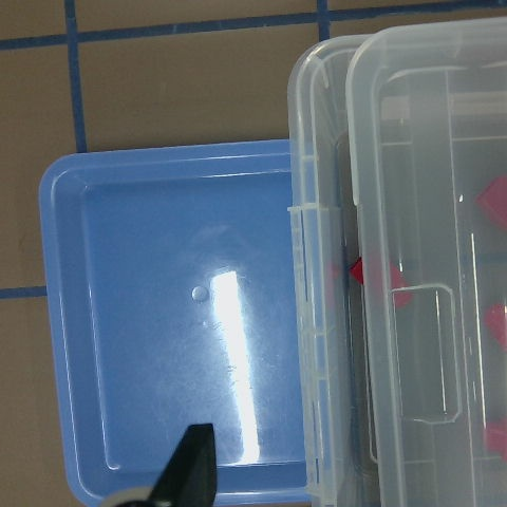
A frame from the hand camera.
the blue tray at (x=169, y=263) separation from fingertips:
35.3 centimeters.
